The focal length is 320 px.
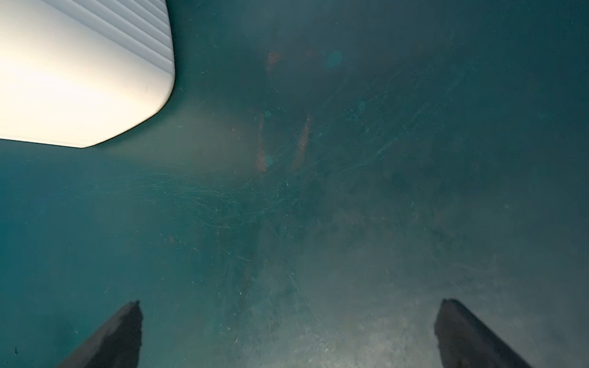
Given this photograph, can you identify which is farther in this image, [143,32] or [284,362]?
[143,32]

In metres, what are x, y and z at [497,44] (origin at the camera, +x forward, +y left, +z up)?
(0.253, -0.164, 0.106)

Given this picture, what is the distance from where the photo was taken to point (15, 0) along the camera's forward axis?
0.670 feet

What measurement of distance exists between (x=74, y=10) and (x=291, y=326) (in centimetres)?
31.9

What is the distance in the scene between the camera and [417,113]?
273 millimetres

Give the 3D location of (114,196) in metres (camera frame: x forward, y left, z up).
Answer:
(0.405, 0.229, -0.013)

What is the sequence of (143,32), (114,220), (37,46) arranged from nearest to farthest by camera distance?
(37,46), (143,32), (114,220)

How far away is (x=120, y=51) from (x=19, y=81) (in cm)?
8.4

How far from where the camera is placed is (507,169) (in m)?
0.25

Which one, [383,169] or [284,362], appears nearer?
[383,169]

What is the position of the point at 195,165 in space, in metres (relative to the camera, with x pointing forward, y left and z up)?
(0.360, 0.112, 0.022)

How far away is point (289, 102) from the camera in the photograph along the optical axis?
1.050 ft

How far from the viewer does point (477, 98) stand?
0.26 metres

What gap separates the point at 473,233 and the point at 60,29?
358 mm

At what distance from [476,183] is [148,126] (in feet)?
1.17

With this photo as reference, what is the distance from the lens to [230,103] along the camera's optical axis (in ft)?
1.14

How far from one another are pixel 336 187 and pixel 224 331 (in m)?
0.17

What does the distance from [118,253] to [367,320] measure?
294 mm

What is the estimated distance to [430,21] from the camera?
0.27 m

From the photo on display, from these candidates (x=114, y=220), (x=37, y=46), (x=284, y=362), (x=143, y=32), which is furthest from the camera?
(x=114, y=220)

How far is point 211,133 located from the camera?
355 mm

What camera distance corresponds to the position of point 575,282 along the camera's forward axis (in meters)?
0.23
